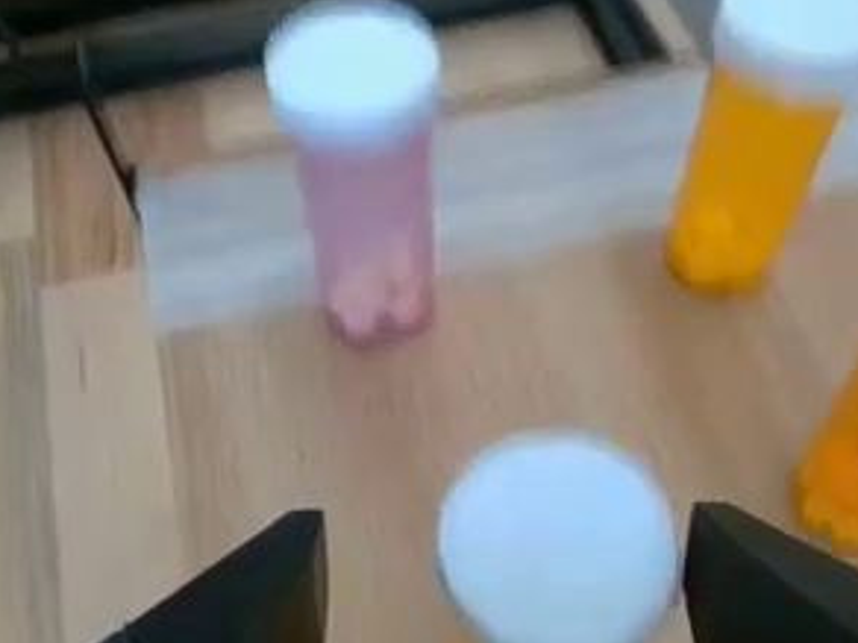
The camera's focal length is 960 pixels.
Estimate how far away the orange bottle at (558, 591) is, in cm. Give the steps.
True size ≈ 2.3 cm
Edge pixels: (453, 602), (676, 580)
Size in the image = √((676 - 453)² + (602 - 580)²) = 224 px
Depth = focal length × true size / size in the image = 960 × 2.3 / 224 = 9.9 cm
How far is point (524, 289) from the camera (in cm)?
19.4
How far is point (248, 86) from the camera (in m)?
0.446
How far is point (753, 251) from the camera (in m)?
0.185
